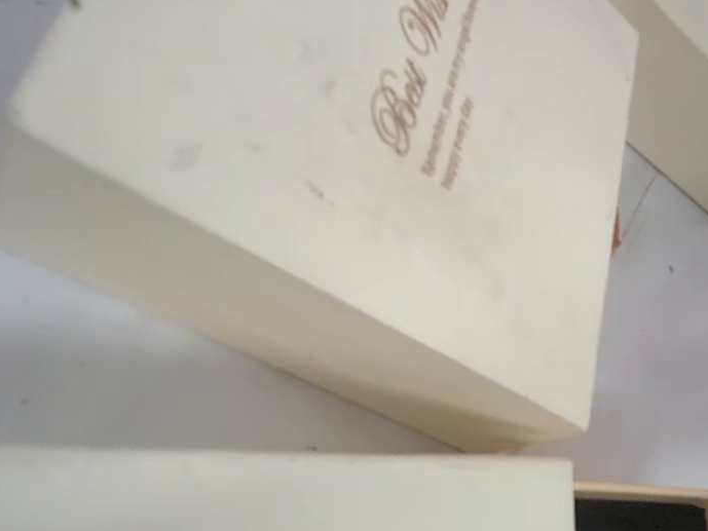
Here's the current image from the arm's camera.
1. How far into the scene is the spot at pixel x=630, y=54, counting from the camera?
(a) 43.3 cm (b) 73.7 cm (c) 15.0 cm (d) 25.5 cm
(c)
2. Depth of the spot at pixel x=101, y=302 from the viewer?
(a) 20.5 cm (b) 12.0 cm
(b)
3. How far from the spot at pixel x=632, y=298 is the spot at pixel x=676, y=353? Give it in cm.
2.2 cm
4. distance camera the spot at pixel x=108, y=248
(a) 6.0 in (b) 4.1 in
(b)
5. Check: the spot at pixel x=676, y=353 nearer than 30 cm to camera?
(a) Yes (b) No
(a)
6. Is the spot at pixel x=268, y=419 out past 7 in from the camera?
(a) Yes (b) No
(b)
